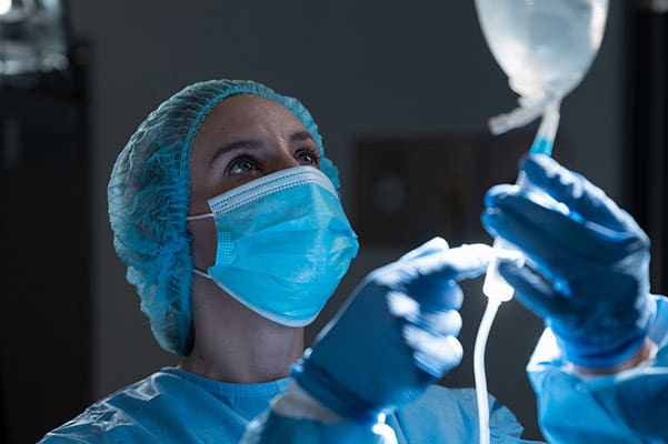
Input: What's the grasp width for the blue latex glove near column 576, row 263 (inches)? No need to be exact.
Output: Roughly 4 inches
Input: How wide is the blue hair net cap near column 169, row 200, so I know how far to open the claw (inches)? No need to be exact.
Output: Roughly 8 inches
Input: Any idea how wide the surgical face mask near column 281, row 244 is (inches)? No need to be exact.
Output: Roughly 6 inches
Input: The surgical face mask near column 281, row 244 — depth (inches)? No need to be exact.
Output: Roughly 39 inches
Input: The blue hair net cap near column 169, row 200 and the blue latex glove near column 576, row 263: which one is nearer to the camera?
Output: The blue latex glove
